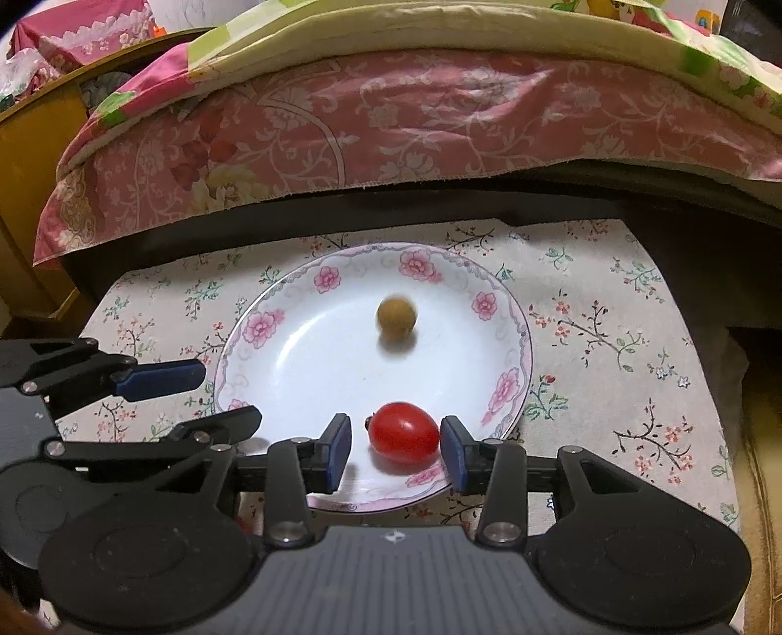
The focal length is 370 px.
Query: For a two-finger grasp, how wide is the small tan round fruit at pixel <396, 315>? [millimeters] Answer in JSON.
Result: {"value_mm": 24}
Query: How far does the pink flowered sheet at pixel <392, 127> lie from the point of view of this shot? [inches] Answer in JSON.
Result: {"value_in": 9.6}
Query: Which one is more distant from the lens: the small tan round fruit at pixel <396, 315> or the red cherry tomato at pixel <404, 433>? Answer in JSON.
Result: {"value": "small tan round fruit"}
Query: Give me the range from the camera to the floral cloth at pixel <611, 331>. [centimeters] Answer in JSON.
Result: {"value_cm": 21.3}
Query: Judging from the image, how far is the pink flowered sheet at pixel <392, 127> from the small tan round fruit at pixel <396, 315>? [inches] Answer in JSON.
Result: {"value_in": 5.9}
